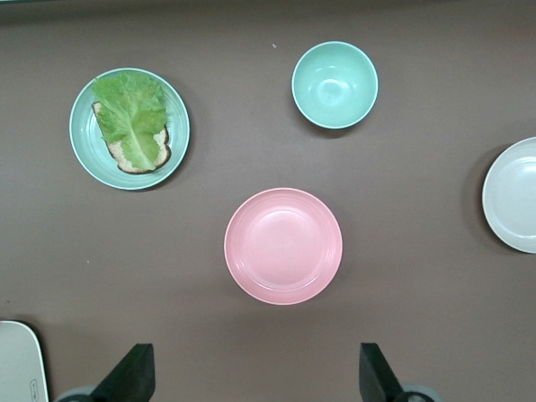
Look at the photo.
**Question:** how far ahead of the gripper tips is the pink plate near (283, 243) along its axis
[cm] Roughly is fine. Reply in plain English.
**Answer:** About 43 centimetres along the axis.

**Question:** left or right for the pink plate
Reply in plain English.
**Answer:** Right.

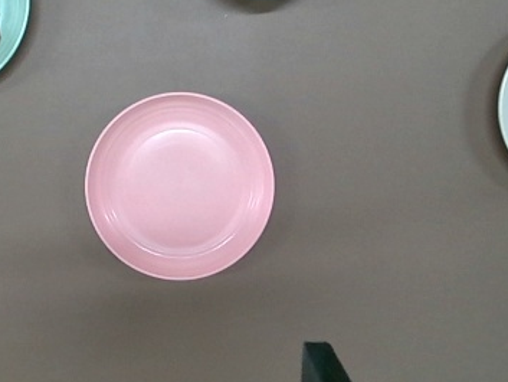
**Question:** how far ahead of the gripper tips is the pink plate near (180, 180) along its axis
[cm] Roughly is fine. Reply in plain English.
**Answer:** About 43 centimetres along the axis.

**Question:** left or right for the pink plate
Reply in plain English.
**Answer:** Right.

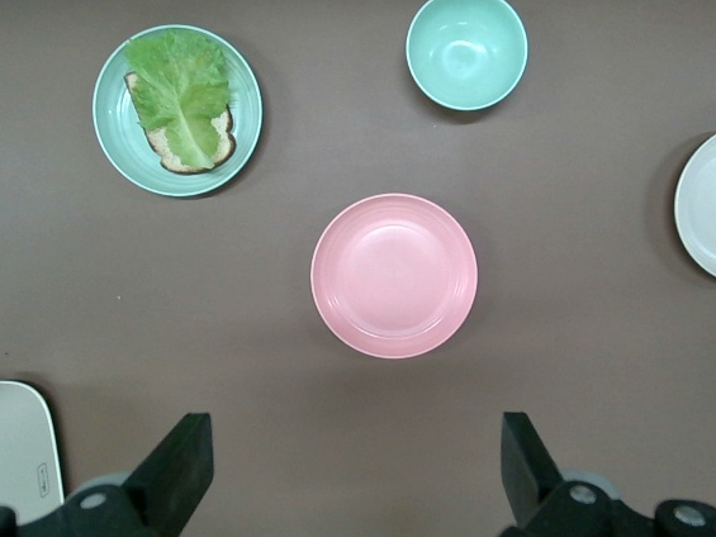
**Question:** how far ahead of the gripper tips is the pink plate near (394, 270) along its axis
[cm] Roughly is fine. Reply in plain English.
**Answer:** About 43 centimetres along the axis.

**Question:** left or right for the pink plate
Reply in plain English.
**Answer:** Right.

